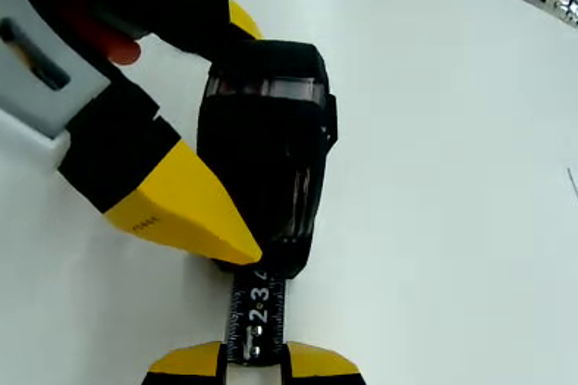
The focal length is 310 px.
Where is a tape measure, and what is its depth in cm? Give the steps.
Location: (257, 310)
Opposite edges: (229, 316), (282, 318)
Size in pixels = √((282 − 229)² + (318 − 316)²) = 53 px
Real size ≈ 2.2 cm
Distance = focal length × real size ÷ size in pixels = 310 × 2.2 ÷ 53 = 12.9 cm
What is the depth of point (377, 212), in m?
0.160
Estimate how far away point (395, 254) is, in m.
0.148
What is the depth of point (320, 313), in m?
0.136
